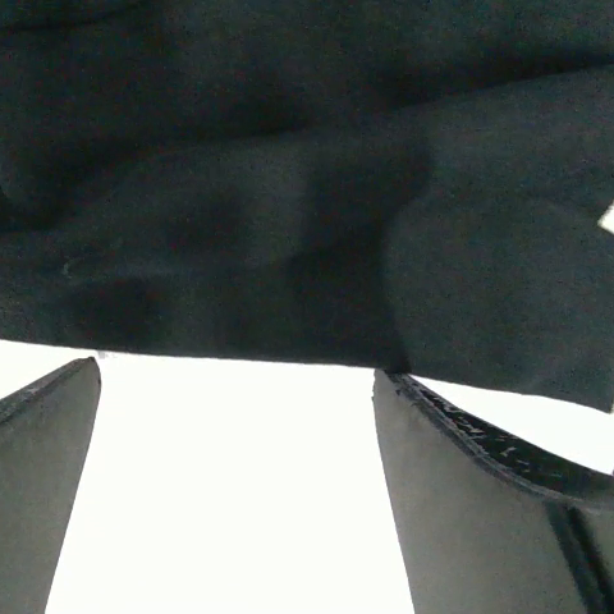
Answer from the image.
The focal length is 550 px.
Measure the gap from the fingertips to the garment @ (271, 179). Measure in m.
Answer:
0.056 meters
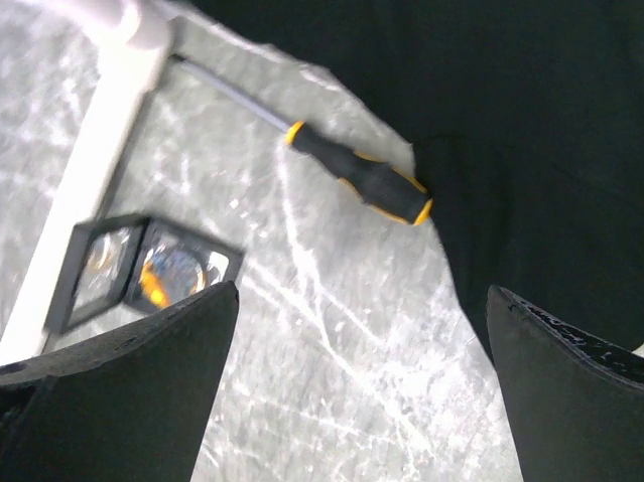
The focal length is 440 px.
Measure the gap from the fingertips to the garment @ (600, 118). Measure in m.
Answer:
0.217 meters
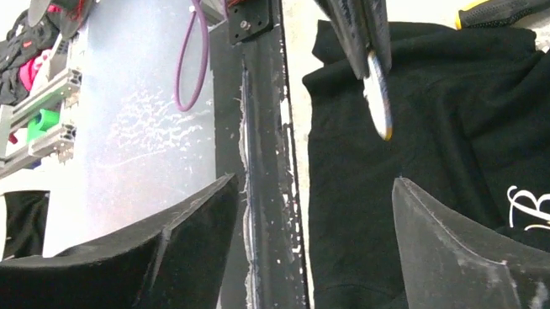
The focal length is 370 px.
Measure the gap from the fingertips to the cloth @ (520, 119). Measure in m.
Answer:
0.210 meters
